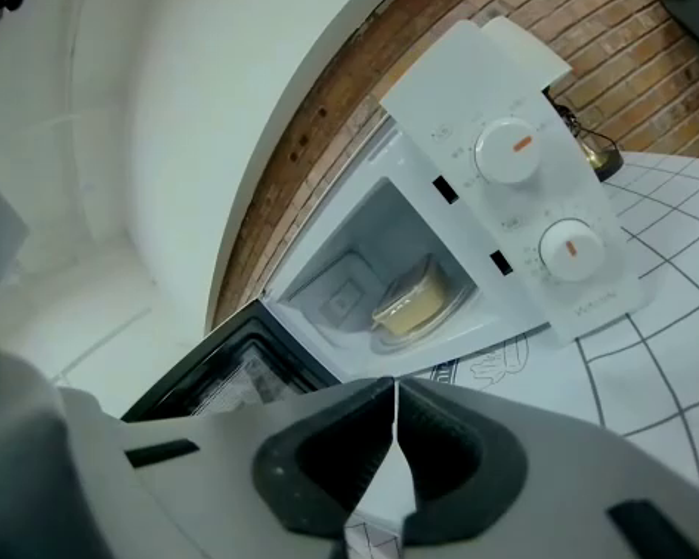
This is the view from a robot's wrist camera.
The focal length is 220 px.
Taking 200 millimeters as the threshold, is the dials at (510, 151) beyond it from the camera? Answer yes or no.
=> No.
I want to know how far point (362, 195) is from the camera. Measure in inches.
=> 7.9 inches.
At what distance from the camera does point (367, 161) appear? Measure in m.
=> 0.182 meters.
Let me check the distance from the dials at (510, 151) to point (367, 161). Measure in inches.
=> 4.8 inches.
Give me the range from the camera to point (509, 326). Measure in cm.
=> 18.6 centimeters.
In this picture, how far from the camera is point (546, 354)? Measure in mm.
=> 156 millimeters.
